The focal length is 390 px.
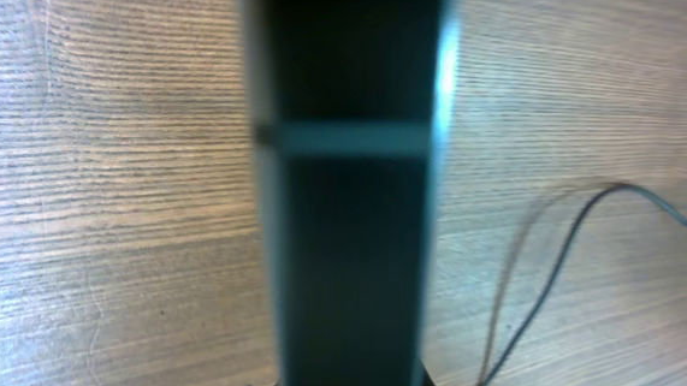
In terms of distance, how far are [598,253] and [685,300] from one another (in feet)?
0.585

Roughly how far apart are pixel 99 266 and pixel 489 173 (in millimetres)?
187

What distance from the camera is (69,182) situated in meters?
0.140

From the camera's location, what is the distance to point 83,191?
0.469 ft

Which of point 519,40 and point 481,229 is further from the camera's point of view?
point 481,229

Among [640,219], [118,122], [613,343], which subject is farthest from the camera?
[613,343]

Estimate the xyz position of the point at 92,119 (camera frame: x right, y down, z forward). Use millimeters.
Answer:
(-85, -25, 135)

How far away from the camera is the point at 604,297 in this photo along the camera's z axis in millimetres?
304

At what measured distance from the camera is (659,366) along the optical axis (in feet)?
1.309

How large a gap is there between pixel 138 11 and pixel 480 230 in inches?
7.55

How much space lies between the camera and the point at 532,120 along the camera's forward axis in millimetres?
207

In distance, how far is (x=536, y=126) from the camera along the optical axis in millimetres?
210

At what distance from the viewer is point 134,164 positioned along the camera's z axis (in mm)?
145

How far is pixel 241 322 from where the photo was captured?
18.8 cm

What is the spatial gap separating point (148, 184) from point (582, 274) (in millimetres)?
290

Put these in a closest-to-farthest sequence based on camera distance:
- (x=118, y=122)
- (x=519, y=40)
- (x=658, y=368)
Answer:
(x=118, y=122)
(x=519, y=40)
(x=658, y=368)

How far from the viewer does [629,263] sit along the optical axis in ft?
0.985

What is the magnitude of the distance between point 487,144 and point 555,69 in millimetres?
54

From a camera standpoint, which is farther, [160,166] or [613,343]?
[613,343]

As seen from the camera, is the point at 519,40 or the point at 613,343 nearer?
the point at 519,40

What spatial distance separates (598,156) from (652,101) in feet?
0.167

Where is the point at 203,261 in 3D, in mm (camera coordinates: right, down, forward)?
(-59, 29, 169)

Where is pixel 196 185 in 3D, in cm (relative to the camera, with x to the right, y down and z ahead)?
(-5.8, -0.3, 15.6)
